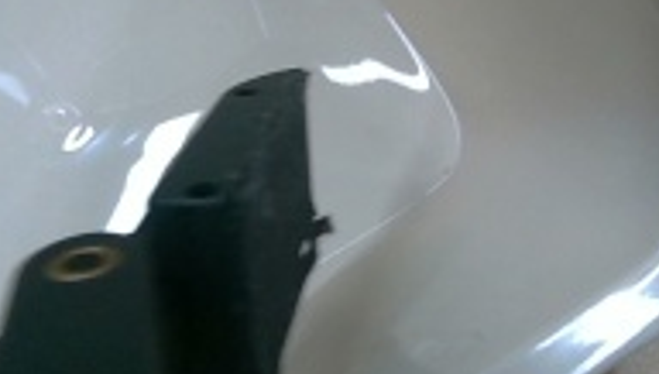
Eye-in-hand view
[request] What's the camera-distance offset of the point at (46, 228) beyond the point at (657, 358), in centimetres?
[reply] About 2.1 centimeters further away.
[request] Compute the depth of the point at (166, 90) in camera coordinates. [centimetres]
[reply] Close to 15.5 centimeters.
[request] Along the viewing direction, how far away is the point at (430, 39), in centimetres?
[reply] Approximately 14.4 centimeters.
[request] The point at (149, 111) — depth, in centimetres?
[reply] 15.3 centimeters or so.
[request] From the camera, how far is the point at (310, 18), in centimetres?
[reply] About 15.8 centimeters from the camera.
